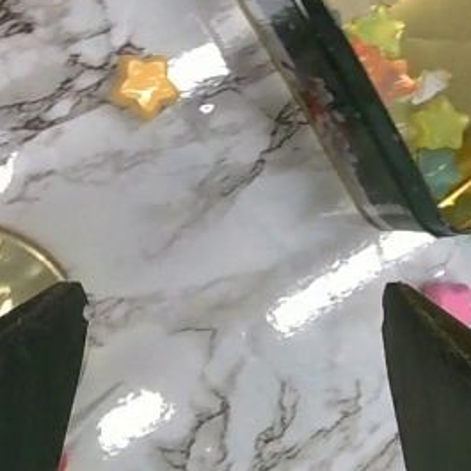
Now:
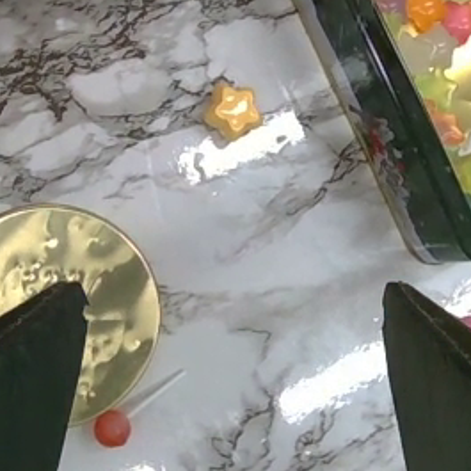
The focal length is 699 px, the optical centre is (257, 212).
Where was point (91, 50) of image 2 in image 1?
out of view
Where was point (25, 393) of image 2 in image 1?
on the gripper
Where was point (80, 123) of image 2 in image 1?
out of view
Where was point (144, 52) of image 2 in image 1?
[31, 25]
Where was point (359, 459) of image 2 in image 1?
[327, 448]
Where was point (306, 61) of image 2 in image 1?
[227, 12]
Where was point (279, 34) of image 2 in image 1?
out of view
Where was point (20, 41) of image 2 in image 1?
out of view
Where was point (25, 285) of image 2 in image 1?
out of view
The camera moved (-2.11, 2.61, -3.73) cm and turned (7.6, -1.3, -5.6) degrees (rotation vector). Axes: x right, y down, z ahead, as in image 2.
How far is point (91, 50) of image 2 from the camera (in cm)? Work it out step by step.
In image 1: out of view, so can't triangulate
Depth ≈ 27.9 cm
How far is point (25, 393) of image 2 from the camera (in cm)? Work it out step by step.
In image 1: it moves with the camera, so can't triangulate
Depth ≈ 11.2 cm
